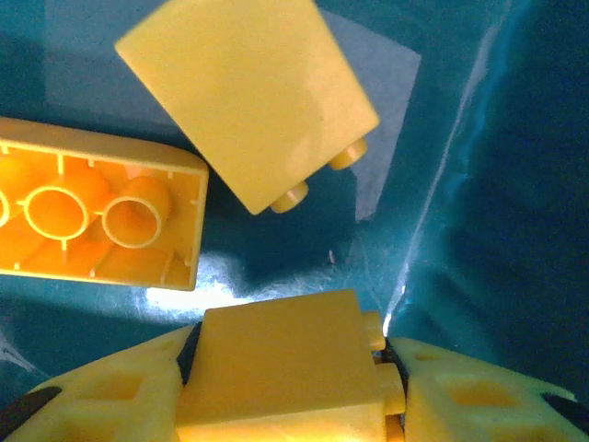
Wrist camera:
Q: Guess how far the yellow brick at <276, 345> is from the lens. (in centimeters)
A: 7.7
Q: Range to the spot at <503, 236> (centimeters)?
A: 9.4
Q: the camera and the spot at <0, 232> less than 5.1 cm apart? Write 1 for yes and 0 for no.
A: 0
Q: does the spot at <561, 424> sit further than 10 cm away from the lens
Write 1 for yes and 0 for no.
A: 0
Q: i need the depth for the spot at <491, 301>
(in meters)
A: 0.095
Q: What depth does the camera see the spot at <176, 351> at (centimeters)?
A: 7.8
